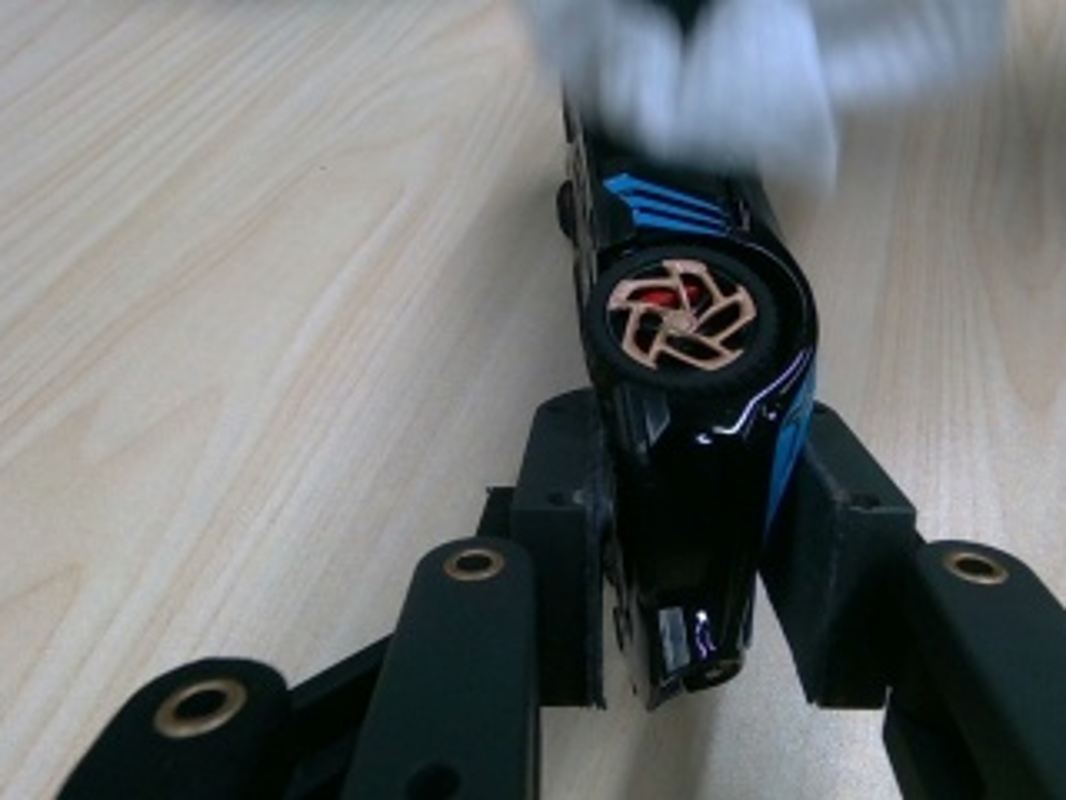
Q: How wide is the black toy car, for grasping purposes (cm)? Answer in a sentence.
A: In reality, the black toy car is 2.1 centimeters wide.
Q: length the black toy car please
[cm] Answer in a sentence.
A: Along its longest axis, the black toy car measures 5.8 centimeters.
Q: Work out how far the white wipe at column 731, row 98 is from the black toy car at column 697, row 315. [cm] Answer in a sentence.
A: Measured in 3D, the distance from the white wipe at column 731, row 98 to the black toy car at column 697, row 315 is 3.7 centimeters.
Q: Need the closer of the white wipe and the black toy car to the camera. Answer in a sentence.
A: Out of the white wipe and the black toy car, closest to the camera is the black toy car.
